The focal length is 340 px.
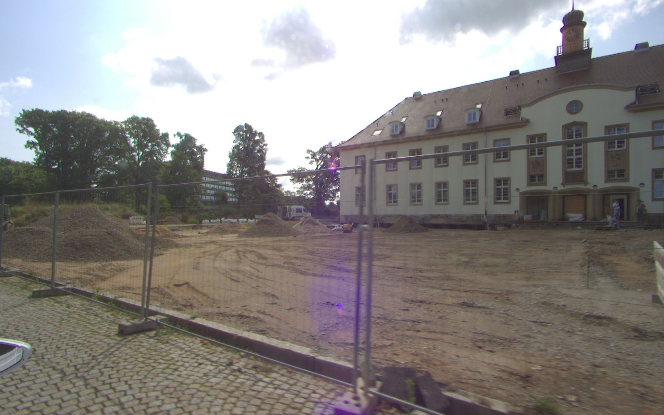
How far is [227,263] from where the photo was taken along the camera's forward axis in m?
13.2

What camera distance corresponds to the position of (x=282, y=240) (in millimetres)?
23845

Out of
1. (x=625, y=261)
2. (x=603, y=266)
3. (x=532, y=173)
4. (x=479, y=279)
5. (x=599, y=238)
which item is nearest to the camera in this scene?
(x=479, y=279)

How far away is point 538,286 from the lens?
8.36 metres

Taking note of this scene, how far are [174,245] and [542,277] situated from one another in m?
18.4

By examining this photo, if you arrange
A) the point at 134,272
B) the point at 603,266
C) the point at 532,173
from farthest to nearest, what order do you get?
1. the point at 532,173
2. the point at 603,266
3. the point at 134,272

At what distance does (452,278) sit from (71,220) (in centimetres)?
1886

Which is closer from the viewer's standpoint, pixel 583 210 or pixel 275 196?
pixel 583 210

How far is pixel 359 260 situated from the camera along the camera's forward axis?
1374 centimetres

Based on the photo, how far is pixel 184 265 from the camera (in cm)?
1260

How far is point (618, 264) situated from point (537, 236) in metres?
12.2

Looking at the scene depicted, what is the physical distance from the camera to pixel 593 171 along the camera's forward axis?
96.7ft

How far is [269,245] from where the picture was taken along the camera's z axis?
800 inches

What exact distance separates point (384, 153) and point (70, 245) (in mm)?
32684

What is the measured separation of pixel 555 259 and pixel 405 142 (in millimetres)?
27581

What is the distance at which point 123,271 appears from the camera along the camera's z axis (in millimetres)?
11279

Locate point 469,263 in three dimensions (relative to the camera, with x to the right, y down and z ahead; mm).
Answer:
(4999, 1756, 12426)

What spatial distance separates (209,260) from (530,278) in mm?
11362

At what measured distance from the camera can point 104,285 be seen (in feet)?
29.1

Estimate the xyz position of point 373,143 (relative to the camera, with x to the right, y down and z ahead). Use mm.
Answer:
(4982, -8120, 40954)

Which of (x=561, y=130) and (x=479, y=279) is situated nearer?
(x=479, y=279)

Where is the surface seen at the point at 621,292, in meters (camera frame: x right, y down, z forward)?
(6.35, 1.66, 7.45)

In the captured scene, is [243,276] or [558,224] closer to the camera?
[243,276]
